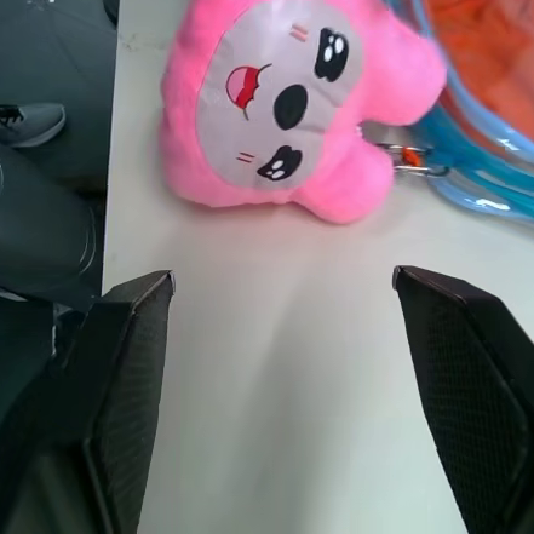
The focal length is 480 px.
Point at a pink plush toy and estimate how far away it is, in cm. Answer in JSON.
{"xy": [291, 103], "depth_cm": 14.4}
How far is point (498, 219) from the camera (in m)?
0.194
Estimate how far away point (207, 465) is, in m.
0.147
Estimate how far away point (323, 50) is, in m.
0.141
